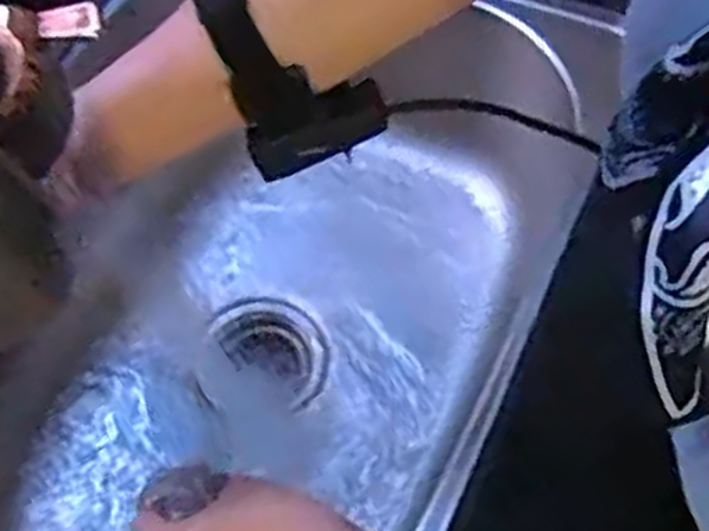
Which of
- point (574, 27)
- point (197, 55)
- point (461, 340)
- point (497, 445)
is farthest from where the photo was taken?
point (461, 340)

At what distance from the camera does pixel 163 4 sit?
0.771 m

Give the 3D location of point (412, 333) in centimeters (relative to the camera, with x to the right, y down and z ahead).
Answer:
(4.7, 5.6, 80.4)

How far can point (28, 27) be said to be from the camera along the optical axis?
388mm

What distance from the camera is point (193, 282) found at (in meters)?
0.837

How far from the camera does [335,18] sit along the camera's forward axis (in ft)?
1.367

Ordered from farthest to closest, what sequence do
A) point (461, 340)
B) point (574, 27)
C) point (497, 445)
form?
point (461, 340) → point (574, 27) → point (497, 445)

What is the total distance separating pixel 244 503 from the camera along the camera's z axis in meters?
0.462

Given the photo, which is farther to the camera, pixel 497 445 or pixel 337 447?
pixel 337 447

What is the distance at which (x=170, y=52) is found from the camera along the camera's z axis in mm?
425

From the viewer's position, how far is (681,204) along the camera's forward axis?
7.73 inches

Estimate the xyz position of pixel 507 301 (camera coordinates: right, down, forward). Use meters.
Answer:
(0.123, 0.029, 0.795)

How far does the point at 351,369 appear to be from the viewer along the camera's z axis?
2.611 ft

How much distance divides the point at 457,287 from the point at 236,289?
0.187 m

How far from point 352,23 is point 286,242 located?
0.446 metres

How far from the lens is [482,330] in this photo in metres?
0.790

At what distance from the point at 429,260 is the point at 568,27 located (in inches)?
8.75

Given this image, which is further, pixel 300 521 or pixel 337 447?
pixel 337 447

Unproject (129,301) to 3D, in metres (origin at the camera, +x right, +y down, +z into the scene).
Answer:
(-0.192, 0.030, 0.826)

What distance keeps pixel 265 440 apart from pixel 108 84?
1.330 ft

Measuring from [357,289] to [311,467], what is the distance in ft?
0.525

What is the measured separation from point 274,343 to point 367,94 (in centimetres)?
37.3

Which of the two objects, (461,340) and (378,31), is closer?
(378,31)
